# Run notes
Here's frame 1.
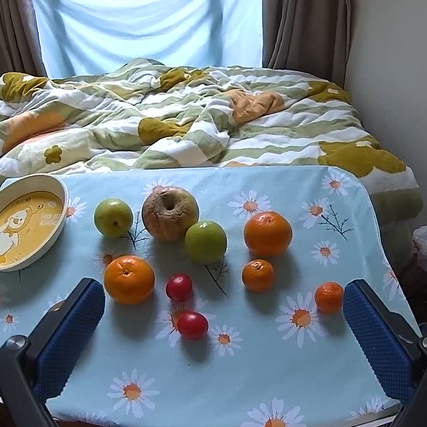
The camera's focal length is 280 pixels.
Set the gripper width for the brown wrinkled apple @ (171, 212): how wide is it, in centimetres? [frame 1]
6.6 centimetres
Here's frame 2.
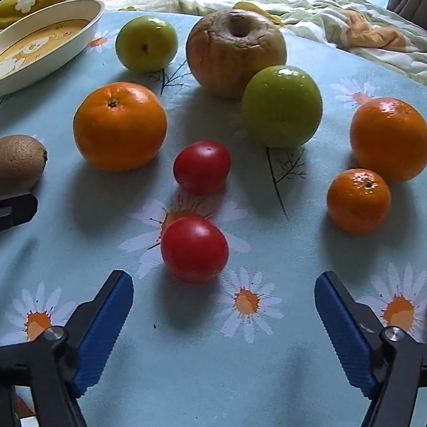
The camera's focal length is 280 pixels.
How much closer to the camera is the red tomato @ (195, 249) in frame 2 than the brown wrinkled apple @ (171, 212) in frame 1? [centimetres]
21.3 centimetres
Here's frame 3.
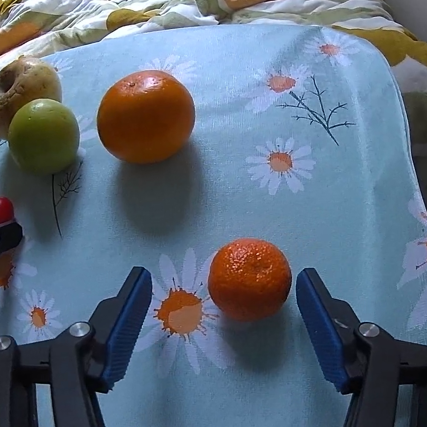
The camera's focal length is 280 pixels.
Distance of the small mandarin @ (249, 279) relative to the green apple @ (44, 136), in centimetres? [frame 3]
14.4 centimetres
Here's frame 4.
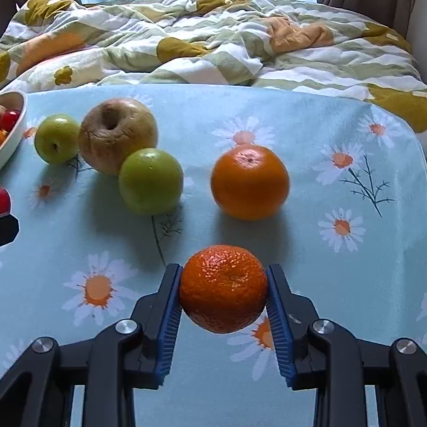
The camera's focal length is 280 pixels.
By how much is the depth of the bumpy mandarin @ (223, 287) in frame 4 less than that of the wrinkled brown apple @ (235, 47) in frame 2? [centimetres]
6.3 centimetres
